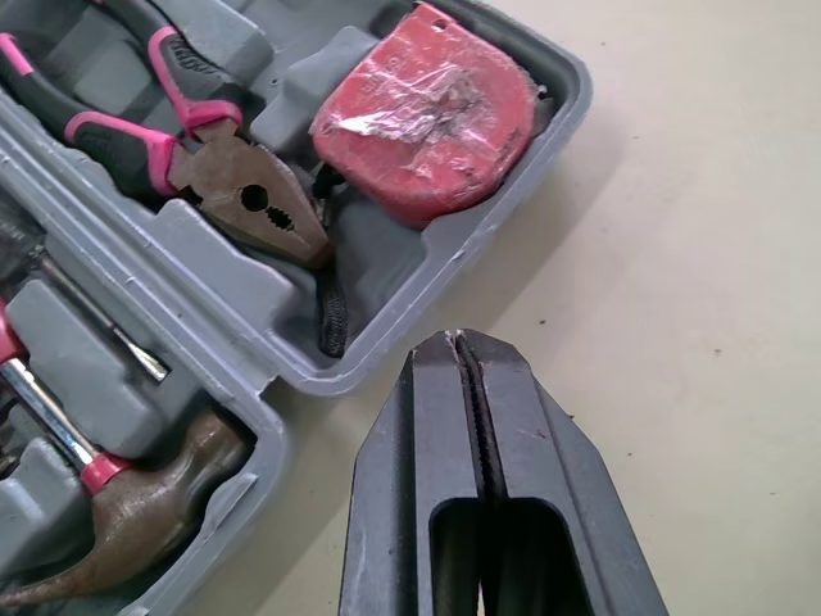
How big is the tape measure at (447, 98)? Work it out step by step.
Real size: about 5.4 cm
Endpoints: (370, 197), (490, 44)
Apparent size = sqrt((490 - 370)^2 + (197 - 44)^2) = 194 px
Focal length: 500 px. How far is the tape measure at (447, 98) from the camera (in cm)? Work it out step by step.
Depth = focal length * real size / apparent size = 500 * 5.4 / 194 = 13.9 cm
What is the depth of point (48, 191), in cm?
15.9
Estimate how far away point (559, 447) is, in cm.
6.6
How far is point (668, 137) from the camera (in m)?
0.141
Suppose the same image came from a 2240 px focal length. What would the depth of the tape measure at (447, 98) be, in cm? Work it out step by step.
Depth = focal length * real size / apparent size = 2240 * 5.4 / 194 = 62.4 cm
